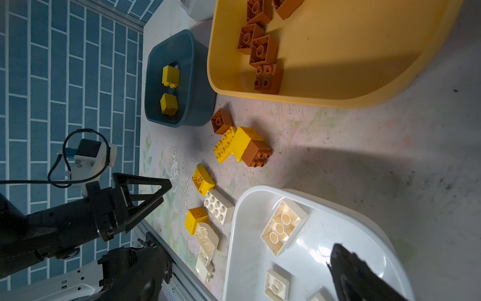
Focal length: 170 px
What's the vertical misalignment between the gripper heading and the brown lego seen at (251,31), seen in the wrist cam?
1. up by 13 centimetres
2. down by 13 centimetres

1.

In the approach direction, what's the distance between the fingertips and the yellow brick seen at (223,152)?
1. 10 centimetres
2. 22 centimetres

2.

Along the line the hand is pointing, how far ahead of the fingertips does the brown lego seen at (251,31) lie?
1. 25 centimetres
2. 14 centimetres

1.

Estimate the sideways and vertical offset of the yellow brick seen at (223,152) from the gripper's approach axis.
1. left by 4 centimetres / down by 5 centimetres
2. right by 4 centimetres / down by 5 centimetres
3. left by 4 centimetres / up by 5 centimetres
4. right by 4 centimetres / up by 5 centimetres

1.

